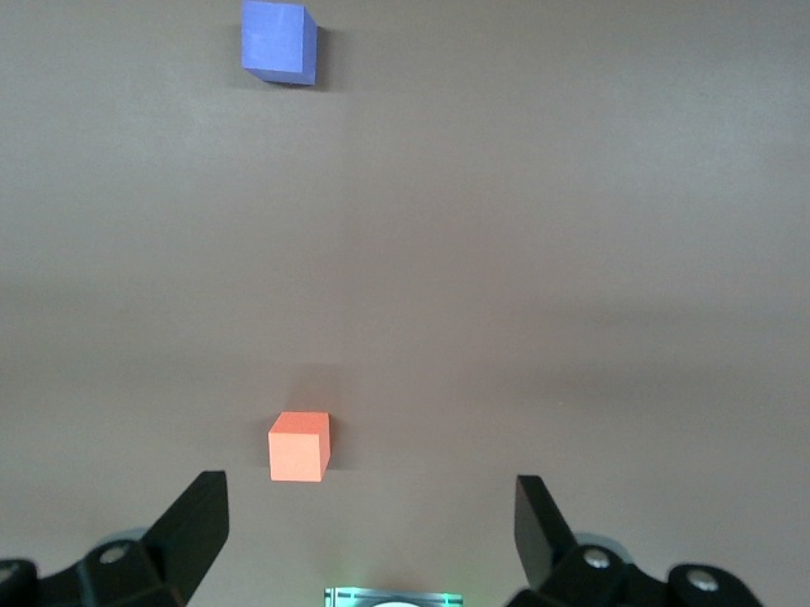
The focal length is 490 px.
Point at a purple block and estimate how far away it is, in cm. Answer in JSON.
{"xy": [279, 41], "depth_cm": 47.2}
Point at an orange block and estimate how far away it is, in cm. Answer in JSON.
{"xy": [299, 448], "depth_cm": 57.2}
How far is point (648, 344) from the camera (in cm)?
59.5
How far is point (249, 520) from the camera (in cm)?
66.8
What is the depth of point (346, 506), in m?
0.659
